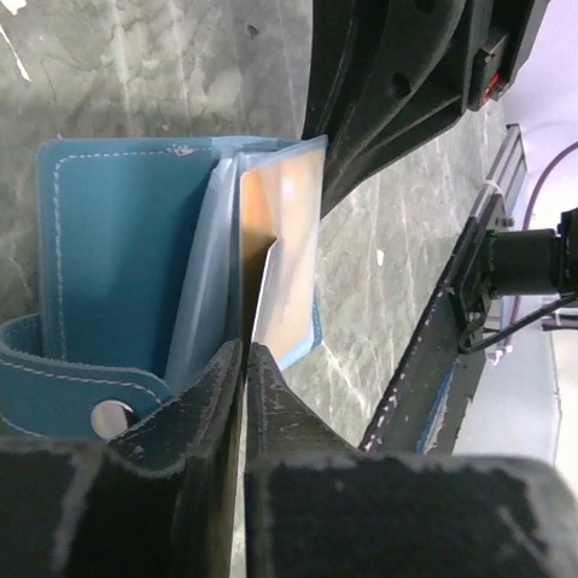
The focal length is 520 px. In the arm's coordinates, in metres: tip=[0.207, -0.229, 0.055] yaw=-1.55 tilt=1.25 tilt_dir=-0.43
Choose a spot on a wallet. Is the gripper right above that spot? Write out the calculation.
Wallet: at (146, 200)
Where the gripper would land: (140, 353)
Offset right in the picture ~ -0.028 m
Offset up in the picture ~ 0.040 m
Picture right, in the arm's axes = (cos(yaw), sin(yaw)) = (cos(-1.55), sin(-1.55)) = (0.021, -1.000)
Picture up, in the arm's axes = (-sin(yaw), cos(yaw)) = (1.000, 0.021)
Move = offset right * picture right + offset up * picture up = -0.028 * (0.021, -1.000) + 0.040 * (1.000, 0.021) = (0.039, 0.029) m
Target = tip + move = (0.207, -0.229) + (0.039, 0.029) = (0.246, -0.200) m
Length of the move = sqrt(0.039**2 + 0.029**2) = 0.049 m
Lined up (within 0.02 m)? 0.049 >= 0.02, so no
